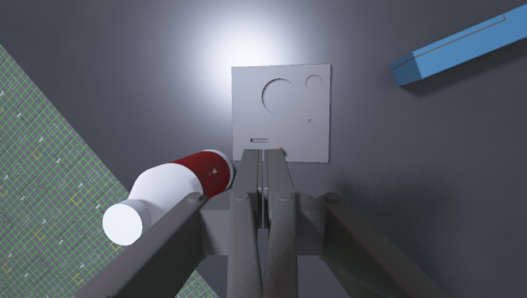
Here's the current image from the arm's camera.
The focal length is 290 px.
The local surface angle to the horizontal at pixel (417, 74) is 89°.
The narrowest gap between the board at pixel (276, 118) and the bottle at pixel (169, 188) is 0.6 centimeters.
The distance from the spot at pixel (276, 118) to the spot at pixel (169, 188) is 17.2 centimeters.
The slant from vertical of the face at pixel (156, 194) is 25°.
